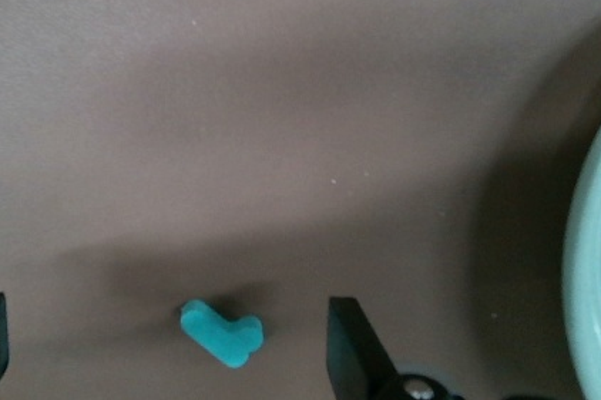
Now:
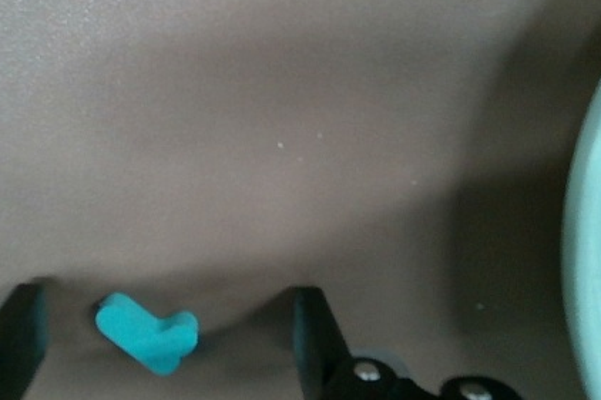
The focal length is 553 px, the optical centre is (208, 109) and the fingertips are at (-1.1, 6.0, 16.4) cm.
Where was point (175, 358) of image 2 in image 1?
[245, 353]
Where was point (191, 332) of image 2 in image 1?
[258, 332]
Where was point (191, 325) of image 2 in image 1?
[258, 327]
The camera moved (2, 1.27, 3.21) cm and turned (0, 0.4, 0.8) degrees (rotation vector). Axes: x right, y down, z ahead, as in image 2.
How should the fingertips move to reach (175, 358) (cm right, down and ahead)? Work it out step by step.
Match in image 1: (245, 353)
Lens distortion: small
Corrected for the turn = (245, 353) rotated by (0, -0.4, -0.8) degrees = (245, 352)
Parallax in x = 245 - 175 = 70 px
Pixels from centre = 245 - 208 = 37 px
Depth = (focal length * move right - pixels from centre * move ahead) / parallax = (553 * 2 - 37 * 3.21) / 70 = (1106 - 118.77) / 70 = 987.23 / 70 = 14.1 cm
Right of the camera = (x - centre x) * depth / focal length = (175 - 208) * 14.1 / 553 = -0.8 cm
Down from the camera = (y - centre y) * depth / focal length = (358 - 109) * 14.1 / 553 = 6.3 cm
From the fingertips = (right, down, depth) - fingertips = (-0.8, 6.3, 14.1) - (-1.1, 6.0, 16.4) = (0.3, 0.3, -2.3) cm
Would the fingertips close on that exact spot? yes
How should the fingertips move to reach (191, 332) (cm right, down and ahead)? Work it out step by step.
Match in image 1: (258, 332)
Lens distortion: small
Corrected for the turn = (258, 332) rotated by (0, -0.4, -0.8) degrees = (257, 331)
Parallax in x = 257 - 191 = 66 px
Pixels from centre = 257 - 208 = 49 px
Depth = (focal length * move right - pixels from centre * move ahead) / parallax = (553 * 2 - 49 * 3.21) / 66 = (1106 - 157.29) / 66 = 948.71 / 66 = 14.4 cm
Right of the camera = (x - centre x) * depth / focal length = (191 - 208) * 14.4 / 553 = -0.4 cm
Down from the camera = (y - centre y) * depth / focal length = (332 - 109) * 14.4 / 553 = 5.8 cm
From the fingertips = (right, down, depth) - fingertips = (-0.4, 5.8, 14.4) - (-1.1, 6.0, 16.4) = (0.7, -0.2, -2.0) cm
Would the fingertips close on that exact spot? yes
